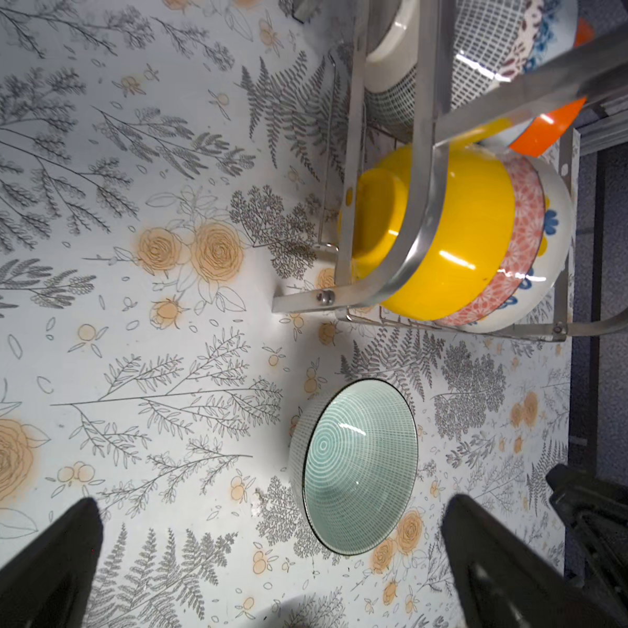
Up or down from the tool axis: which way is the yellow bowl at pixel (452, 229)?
up
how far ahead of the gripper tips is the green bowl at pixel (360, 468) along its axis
15.7 centimetres
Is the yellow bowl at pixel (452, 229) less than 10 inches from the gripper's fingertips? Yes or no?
yes
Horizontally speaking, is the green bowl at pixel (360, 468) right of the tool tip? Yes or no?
yes
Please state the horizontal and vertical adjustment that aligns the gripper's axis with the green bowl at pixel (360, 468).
right: 8.0 centimetres; down: 16.7 centimetres
